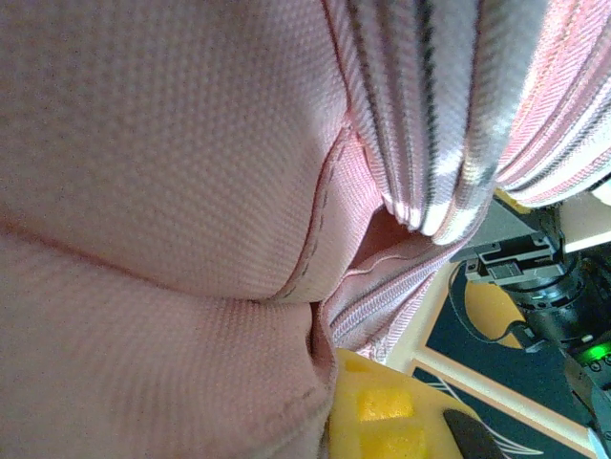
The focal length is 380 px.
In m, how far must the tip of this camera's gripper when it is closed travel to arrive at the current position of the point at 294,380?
0.025

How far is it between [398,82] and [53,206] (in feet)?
0.187

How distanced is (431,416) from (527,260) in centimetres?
21.8

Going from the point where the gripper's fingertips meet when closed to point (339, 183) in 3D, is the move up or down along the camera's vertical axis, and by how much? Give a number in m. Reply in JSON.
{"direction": "up", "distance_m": 0.045}

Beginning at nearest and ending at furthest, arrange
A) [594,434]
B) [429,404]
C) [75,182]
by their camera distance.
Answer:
[75,182], [429,404], [594,434]

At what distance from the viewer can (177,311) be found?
0.198 ft

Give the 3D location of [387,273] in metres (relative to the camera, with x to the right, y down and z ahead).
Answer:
(0.027, 0.013, 0.121)

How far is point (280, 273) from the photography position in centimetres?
7.7

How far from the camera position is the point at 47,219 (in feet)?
0.143

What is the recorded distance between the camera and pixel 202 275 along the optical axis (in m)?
0.062

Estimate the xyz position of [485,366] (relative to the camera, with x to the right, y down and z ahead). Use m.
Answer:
(0.348, 0.258, 0.717)

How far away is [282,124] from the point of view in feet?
0.207

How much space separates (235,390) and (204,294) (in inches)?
0.66

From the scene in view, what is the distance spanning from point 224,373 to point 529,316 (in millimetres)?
313

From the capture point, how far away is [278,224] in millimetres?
72

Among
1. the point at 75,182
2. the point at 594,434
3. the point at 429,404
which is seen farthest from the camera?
the point at 594,434

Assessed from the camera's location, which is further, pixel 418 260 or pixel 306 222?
pixel 418 260

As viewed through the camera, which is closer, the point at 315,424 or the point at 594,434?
the point at 315,424

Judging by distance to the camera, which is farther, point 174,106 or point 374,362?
point 374,362

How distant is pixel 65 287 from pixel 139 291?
0.010 m

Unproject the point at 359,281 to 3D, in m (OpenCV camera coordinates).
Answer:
(0.017, 0.015, 0.117)

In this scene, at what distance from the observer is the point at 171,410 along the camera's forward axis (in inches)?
2.15

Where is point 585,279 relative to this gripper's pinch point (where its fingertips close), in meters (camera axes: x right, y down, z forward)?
(0.214, 0.002, 0.192)

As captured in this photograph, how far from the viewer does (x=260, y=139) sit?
60 millimetres

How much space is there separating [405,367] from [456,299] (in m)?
0.172

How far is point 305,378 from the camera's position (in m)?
0.074

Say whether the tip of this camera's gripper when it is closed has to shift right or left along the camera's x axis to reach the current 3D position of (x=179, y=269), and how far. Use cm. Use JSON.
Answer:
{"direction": "left", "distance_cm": 2.0}
